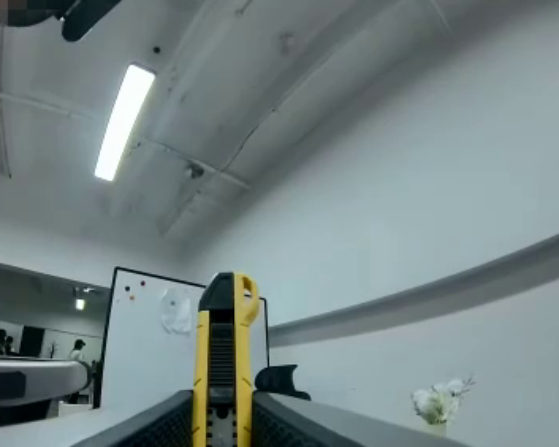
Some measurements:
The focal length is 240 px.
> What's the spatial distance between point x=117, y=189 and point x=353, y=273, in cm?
285.1
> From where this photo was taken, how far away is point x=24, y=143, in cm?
187.3
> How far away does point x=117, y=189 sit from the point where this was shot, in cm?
263.7
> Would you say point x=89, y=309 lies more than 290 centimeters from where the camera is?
yes
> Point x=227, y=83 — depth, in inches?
80.4
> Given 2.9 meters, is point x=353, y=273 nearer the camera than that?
yes
